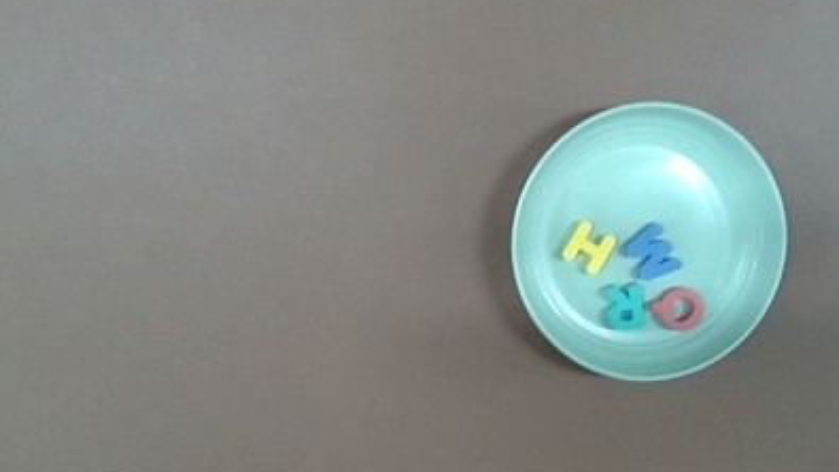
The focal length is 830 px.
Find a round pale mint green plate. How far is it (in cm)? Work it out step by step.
Location: (640, 166)
Endpoints: (649, 103), (649, 379)
Size in the image = 379 − 103 = 276 px
Real size ≈ 19.9 cm
Distance = focal length × real size / size in the image = 830 × 19.9 / 276 = 59.8 cm
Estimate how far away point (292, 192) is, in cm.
59.5
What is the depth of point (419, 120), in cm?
59.5
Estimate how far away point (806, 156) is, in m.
0.614
